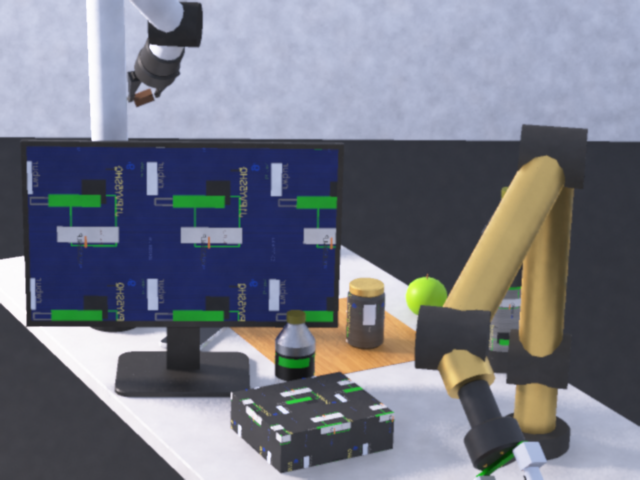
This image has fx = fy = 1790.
Let me know the depth of pixel (x=169, y=19).
Answer:
roughly 10.1 feet
Please give distance of the jar @ (x=365, y=313) from the monitor @ (x=181, y=247).
Answer:
roughly 1.2 feet
Camera distance of the jar @ (x=365, y=313)?
Answer:
roughly 10.0 feet
Where along the depth axis is the box @ (x=311, y=421), counting from the camera?
Answer:
roughly 8.7 feet
what depth is pixel (x=366, y=253) at
Answer:
roughly 18.3 feet
Guess how far pixel (x=137, y=364) is from the lens.
Answer:
roughly 9.7 feet
How long would a straight line from pixel (x=90, y=405) to the box @ (x=311, y=421) be?
Answer:
roughly 6.2 feet
What's the distance from my viewpoint to the bottle @ (x=294, y=350)?
Answer:
roughly 9.2 feet
